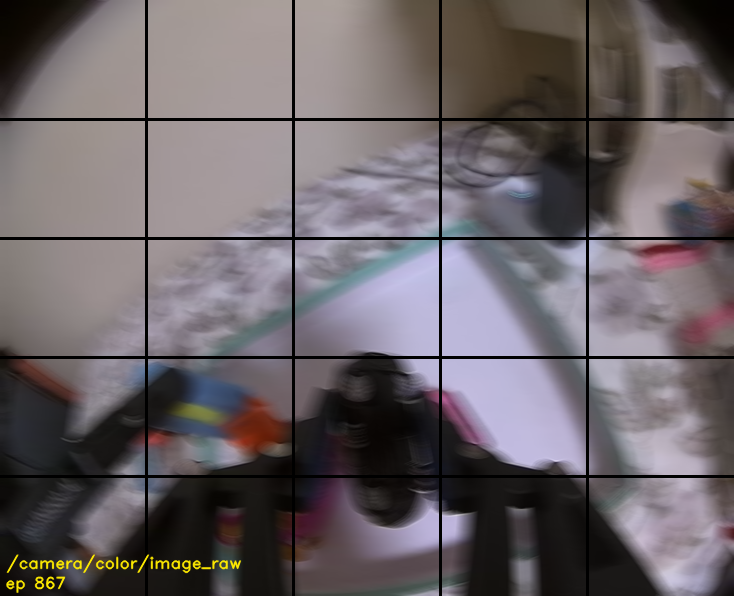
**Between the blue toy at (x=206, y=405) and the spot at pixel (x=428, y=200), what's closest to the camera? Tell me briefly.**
The blue toy at (x=206, y=405) sits closer.

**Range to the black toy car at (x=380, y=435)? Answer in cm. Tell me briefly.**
Estimated at 10 cm.

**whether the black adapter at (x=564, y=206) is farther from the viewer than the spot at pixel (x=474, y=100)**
Nope.

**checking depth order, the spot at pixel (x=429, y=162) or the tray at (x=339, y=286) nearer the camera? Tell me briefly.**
The tray at (x=339, y=286) is the nearer one.

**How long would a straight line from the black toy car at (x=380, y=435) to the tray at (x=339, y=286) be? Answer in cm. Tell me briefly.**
Around 16 cm, point to point.

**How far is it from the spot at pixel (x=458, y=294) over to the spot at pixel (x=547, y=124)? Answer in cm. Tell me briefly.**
That's roughly 34 cm.

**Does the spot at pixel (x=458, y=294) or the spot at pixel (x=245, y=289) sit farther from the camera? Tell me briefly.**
The spot at pixel (x=245, y=289) is deeper.

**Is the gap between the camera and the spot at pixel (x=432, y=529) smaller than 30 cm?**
Yep.

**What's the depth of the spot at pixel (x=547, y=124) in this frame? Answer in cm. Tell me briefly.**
Roughly 28 cm.

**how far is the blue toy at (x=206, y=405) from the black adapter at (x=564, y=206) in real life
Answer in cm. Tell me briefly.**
It comes to 25 cm.

